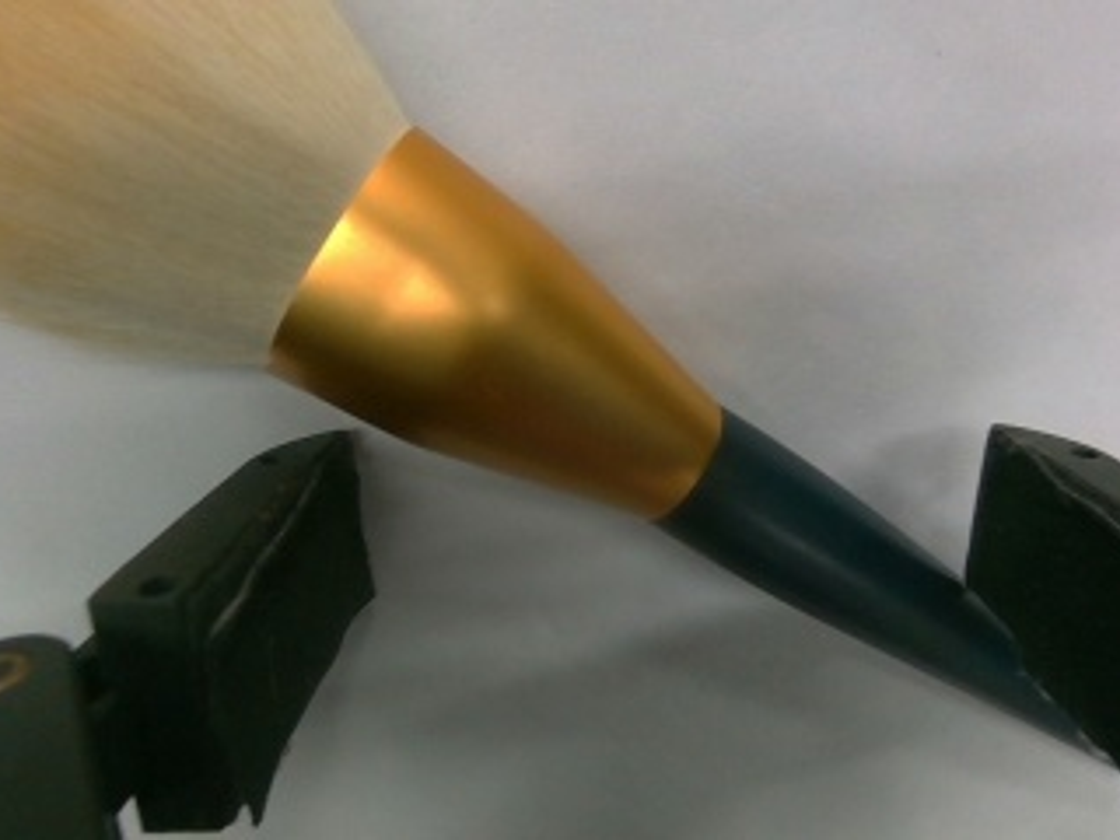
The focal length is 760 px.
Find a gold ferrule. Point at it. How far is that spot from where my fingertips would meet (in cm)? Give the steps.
Where the fingertips would meet: pixel (656, 471), depth ≈ 11.4 cm
Gold ferrule: pixel (453, 330), depth ≈ 7.1 cm
Ahead = object depth − fingertip depth = 7.1 − 11.4 = -4.3 cm
Right of the fingertips ≈ -2.2 cm
Down from the fingertips ≈ -1.6 cm
Straight-line distance = √(ahead² + right² + down²) = √((-4.3)² + (-2.2)² + (-1.6)²) = 5.1 cm
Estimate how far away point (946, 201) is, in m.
0.11
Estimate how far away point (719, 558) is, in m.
0.09
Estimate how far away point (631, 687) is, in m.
0.12
